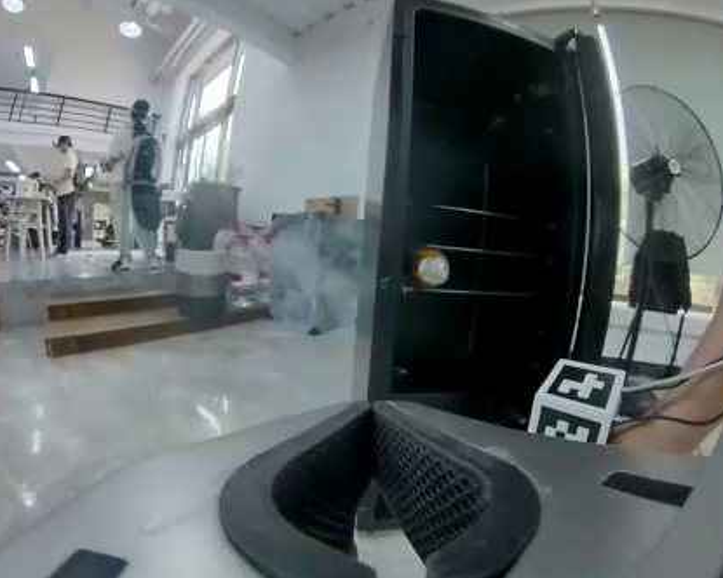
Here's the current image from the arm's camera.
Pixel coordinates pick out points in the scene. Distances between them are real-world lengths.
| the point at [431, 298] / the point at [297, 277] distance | 118 centimetres |
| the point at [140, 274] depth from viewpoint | 185 centimetres |
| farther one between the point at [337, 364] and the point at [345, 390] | the point at [337, 364] |
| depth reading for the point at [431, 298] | 76 centimetres |
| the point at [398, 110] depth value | 35 centimetres |
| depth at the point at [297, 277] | 174 centimetres |
